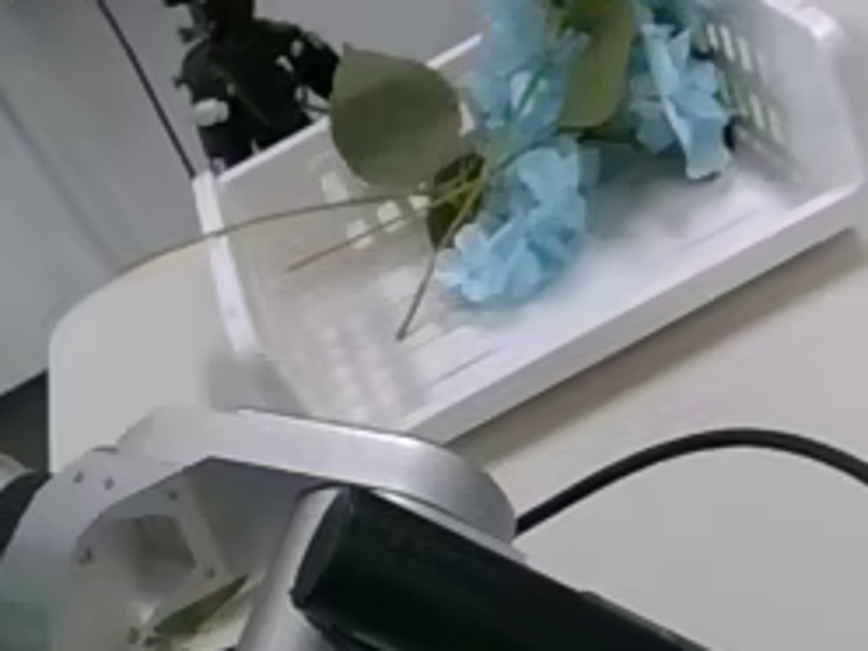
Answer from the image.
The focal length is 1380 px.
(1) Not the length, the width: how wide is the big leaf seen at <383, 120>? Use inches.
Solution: 3.4 in
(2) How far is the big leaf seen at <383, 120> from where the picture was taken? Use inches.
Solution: 36.6 in
